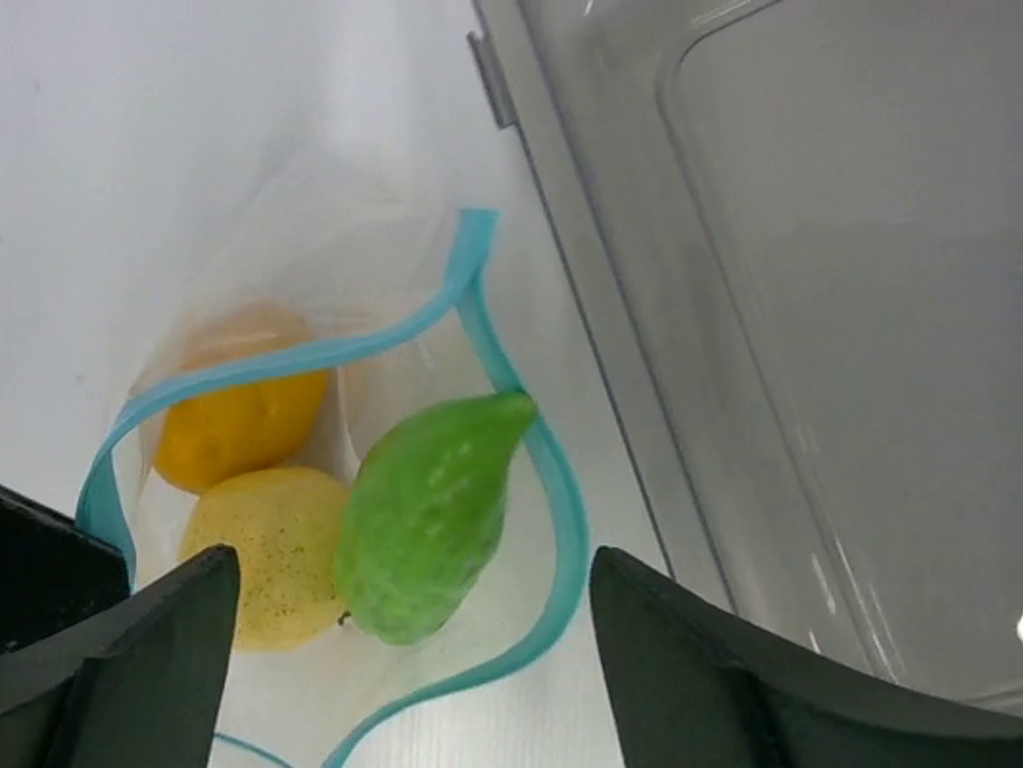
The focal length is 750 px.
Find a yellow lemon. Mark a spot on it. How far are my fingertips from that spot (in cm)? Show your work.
Where the fingertips would meet: at (411, 567), depth: about 14.9 cm
Yellow lemon: at (279, 517), depth: about 28.7 cm
Forward = object depth - fingertip depth = 28.7 - 14.9 = 13.8 cm
Right of the fingertips: about -5.2 cm
Down from the fingertips: about -0.1 cm
Distance = sqrt(forward^2 + right^2 + down^2) = sqrt(13.8^2 + (-5.2)^2 + (-0.1)^2) = 14.7 cm
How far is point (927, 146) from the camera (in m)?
0.29
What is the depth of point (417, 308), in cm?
35.4
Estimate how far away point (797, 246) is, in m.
0.30
